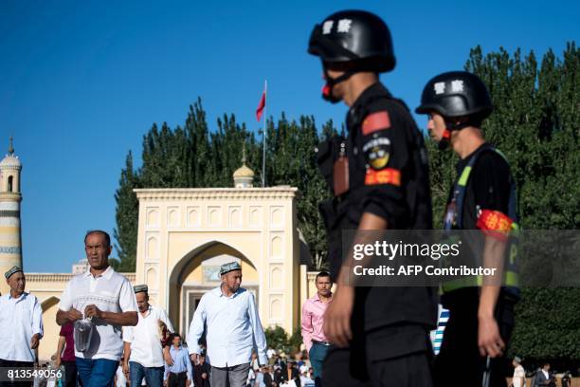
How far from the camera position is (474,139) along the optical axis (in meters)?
4.64

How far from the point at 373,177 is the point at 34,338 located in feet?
26.4

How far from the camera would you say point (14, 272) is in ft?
36.0

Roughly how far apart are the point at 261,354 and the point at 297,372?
668 inches

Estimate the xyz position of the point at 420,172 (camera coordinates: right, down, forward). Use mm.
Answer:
(489, -80, 3496)

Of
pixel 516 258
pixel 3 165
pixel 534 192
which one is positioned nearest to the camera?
pixel 516 258

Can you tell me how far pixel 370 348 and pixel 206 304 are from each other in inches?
282

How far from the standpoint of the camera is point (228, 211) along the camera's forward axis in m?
43.3

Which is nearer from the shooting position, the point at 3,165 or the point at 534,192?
the point at 534,192

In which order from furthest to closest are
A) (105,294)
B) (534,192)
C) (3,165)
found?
(3,165), (534,192), (105,294)

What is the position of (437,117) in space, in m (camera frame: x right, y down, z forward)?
(0.76, -0.39, 4.78)

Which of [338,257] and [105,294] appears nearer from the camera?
[338,257]

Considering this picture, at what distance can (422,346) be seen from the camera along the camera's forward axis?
11.1 ft

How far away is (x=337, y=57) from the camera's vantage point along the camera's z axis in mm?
3615

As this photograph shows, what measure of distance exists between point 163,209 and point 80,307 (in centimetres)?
3645

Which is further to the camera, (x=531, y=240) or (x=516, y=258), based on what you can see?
(x=531, y=240)

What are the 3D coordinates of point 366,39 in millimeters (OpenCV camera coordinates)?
(294, -593, 3588)

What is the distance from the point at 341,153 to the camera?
3621mm

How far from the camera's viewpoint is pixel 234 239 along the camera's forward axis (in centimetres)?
4281

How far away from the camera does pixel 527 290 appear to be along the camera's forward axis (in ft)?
109

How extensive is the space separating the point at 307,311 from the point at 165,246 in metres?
32.8

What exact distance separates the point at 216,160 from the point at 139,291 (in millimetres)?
43170

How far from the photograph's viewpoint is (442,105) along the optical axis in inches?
186
